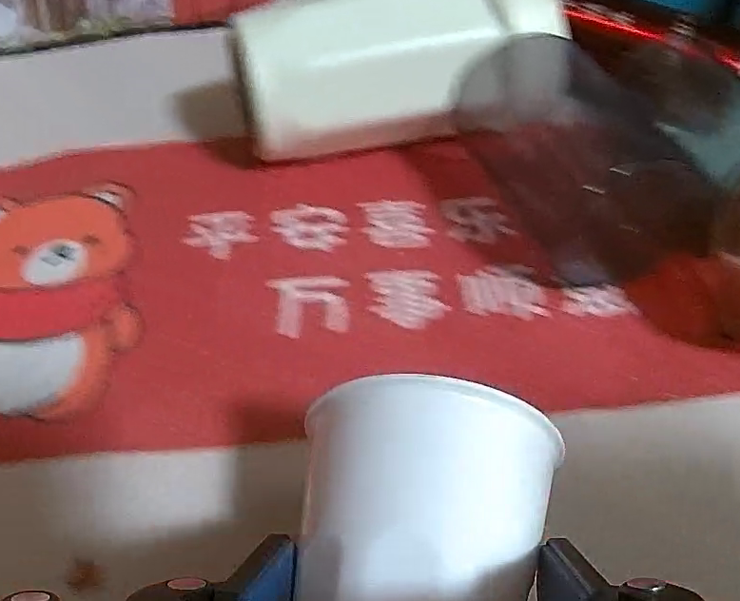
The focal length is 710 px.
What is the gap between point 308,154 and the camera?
0.988ft

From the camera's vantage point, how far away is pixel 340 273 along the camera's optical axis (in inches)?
10.34

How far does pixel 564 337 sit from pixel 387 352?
0.063m

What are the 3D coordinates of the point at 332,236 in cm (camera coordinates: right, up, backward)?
(-1.5, 2.5, -27.8)

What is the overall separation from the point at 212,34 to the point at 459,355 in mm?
294

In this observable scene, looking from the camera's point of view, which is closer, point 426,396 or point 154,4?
point 426,396

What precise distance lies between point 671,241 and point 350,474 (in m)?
0.179

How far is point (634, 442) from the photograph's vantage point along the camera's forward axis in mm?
212

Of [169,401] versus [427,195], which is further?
[427,195]

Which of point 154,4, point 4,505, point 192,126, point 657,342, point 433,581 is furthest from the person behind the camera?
point 154,4

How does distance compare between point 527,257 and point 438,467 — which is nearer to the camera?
point 438,467

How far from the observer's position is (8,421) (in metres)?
0.208

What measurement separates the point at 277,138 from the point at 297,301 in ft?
0.246

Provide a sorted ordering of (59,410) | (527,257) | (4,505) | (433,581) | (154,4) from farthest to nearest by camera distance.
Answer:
(154,4), (527,257), (59,410), (4,505), (433,581)

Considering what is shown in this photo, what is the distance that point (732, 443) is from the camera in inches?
8.36

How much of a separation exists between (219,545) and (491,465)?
89 mm

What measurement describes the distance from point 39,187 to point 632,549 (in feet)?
0.931

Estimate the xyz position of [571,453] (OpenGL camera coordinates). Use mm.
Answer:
(62, -46, -209)

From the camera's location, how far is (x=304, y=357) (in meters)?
0.232

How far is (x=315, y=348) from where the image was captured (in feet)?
0.772

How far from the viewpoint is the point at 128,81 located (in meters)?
0.377

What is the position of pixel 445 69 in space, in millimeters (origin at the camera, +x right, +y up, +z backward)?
(30, 96, -282)

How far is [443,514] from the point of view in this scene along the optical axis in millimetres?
125
